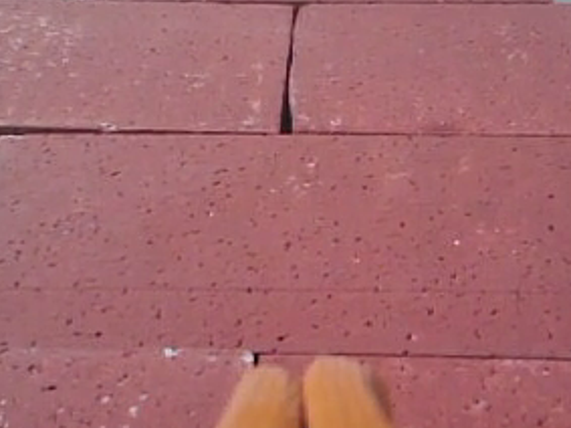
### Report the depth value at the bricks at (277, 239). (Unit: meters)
approximately 0.338 m

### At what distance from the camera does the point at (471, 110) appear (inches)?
approximately 15.7 in

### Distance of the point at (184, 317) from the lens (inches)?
approximately 12.2 in

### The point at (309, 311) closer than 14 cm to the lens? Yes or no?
no

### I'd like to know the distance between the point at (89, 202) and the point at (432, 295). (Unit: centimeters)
approximately 12.8 cm

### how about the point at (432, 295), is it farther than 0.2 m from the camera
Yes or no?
yes

